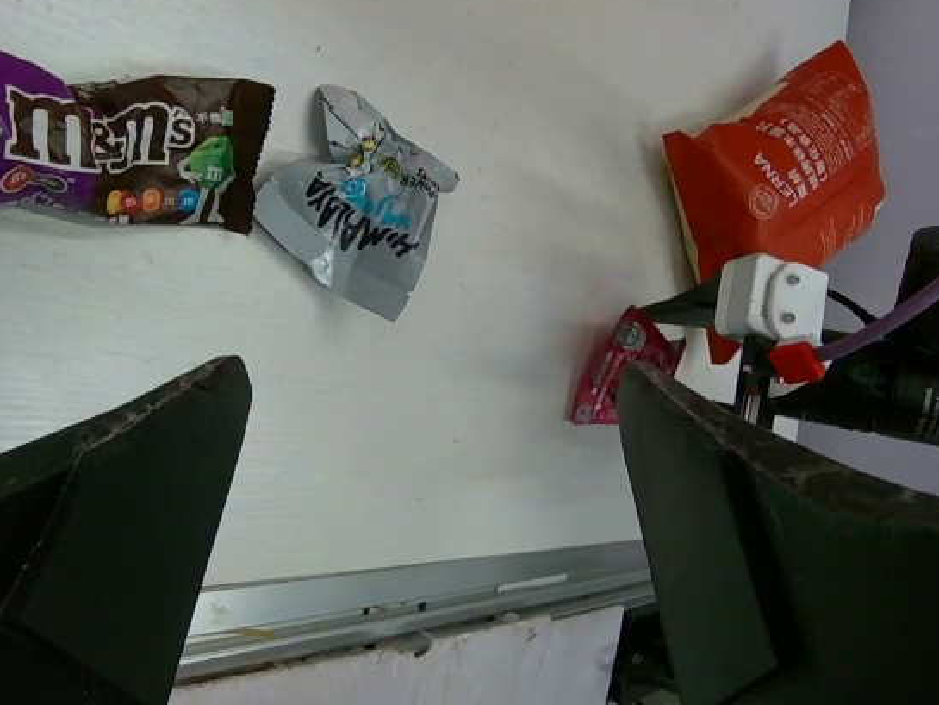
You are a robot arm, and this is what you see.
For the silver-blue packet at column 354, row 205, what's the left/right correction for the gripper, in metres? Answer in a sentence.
Lining my fingers up with the silver-blue packet at column 354, row 205 takes a sideways move of 0.041 m left.

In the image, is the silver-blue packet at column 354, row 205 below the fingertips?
No.

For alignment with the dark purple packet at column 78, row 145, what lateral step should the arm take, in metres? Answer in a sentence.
Centering the tool tip on the dark purple packet at column 78, row 145 calls for a sideways translation of 0.116 m left.

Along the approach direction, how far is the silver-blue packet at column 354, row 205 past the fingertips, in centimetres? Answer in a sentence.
Projected onto the approach axis, the distance from the fingertips to the silver-blue packet at column 354, row 205 comes to 14.6 cm.

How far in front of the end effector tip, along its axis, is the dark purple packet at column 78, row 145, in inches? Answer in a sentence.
The dark purple packet at column 78, row 145 lies ahead of the gripper tips, along the gripper axis, by 3.6 in.

